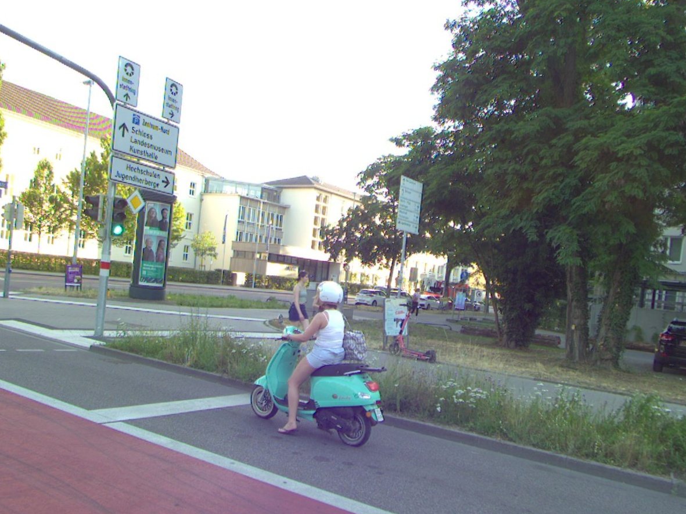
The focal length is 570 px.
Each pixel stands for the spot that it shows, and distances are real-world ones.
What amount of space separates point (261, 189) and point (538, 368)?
224 ft

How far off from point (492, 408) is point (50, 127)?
58920 mm

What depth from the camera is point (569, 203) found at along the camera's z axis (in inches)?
609

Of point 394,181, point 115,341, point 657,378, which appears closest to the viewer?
point 115,341

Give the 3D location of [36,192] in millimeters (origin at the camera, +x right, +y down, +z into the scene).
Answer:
(-23899, -4863, 43773)

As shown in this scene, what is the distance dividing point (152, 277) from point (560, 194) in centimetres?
1645

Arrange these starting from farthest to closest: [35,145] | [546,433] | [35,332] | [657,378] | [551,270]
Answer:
[35,145] > [551,270] > [657,378] > [35,332] > [546,433]

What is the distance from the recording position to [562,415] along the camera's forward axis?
7263 millimetres

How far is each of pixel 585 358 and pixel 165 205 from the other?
16.9m

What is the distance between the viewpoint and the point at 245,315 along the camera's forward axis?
832 inches

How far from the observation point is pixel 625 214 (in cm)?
1504

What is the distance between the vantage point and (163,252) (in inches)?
941

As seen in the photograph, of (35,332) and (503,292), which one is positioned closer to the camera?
(35,332)

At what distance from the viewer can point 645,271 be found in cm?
1385

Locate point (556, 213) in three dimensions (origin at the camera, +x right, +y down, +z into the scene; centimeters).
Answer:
(592, -113, 1646)

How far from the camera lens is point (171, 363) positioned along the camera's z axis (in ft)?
31.6

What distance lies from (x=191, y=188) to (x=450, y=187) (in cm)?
6085

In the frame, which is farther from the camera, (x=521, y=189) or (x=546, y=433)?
(x=521, y=189)

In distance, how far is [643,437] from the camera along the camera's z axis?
680 centimetres

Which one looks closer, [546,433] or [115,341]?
[546,433]

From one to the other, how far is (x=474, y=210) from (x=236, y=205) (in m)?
55.9

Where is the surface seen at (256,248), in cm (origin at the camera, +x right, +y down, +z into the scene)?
(-998, -90, 6525)

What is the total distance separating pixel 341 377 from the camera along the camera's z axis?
6.00 meters
